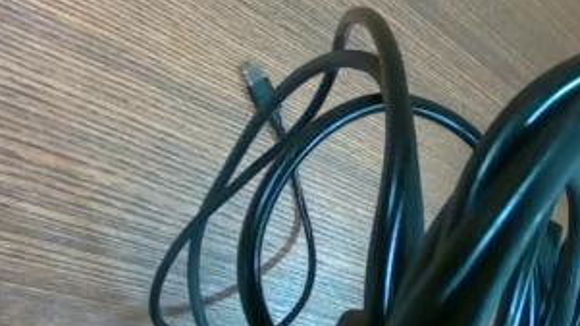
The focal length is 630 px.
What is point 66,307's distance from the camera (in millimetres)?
248

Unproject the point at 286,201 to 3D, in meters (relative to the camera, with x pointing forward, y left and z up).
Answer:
(0.299, 0.001, -0.018)

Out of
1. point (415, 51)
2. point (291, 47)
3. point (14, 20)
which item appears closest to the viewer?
point (14, 20)

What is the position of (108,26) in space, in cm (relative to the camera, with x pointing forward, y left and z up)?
(24.9, 6.8, 5.2)

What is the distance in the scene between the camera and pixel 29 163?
0.779 ft

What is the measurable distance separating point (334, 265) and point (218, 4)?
0.14m

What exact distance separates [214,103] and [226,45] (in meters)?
0.03

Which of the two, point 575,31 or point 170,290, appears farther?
point 575,31

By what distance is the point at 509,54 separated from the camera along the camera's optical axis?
0.39 metres

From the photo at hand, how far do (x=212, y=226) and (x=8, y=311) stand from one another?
0.08 meters

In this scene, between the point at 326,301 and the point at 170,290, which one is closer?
the point at 170,290

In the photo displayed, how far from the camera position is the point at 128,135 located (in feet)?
0.84

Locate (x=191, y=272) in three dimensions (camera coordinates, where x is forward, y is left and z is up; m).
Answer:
(0.273, 0.039, -0.045)

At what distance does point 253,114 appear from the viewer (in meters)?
0.28

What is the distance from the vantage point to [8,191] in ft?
0.77

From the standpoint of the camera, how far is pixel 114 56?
0.25 metres

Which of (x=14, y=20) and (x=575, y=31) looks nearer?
(x=14, y=20)

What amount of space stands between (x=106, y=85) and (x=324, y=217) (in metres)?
0.12

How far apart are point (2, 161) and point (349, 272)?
0.546ft

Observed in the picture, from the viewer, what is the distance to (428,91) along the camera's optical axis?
0.35 metres

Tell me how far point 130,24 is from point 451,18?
0.19m

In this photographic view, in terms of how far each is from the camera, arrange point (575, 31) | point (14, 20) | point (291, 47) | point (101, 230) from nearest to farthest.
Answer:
point (14, 20), point (101, 230), point (291, 47), point (575, 31)

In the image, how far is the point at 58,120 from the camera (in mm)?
242
